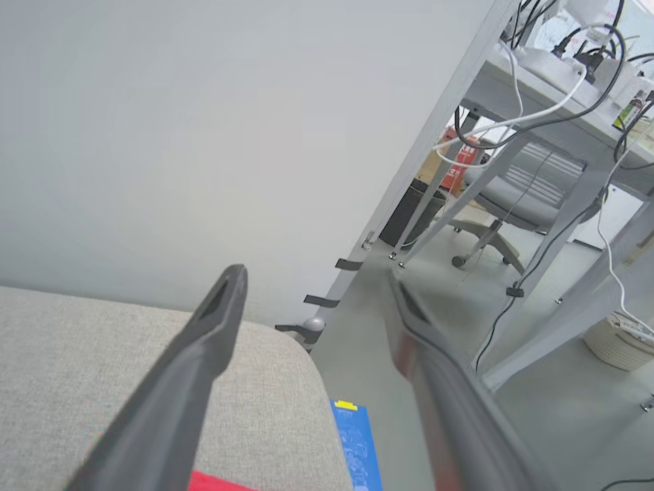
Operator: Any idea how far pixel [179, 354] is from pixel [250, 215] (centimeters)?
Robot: 43.8 centimeters.
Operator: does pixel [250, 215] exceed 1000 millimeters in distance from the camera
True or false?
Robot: False.
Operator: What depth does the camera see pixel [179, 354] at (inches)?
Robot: 2.7 inches.
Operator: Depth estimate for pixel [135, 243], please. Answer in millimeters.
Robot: 478 millimeters.
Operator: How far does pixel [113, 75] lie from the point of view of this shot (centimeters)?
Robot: 35.6 centimeters.
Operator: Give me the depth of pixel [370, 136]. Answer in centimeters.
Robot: 46.5 centimeters.
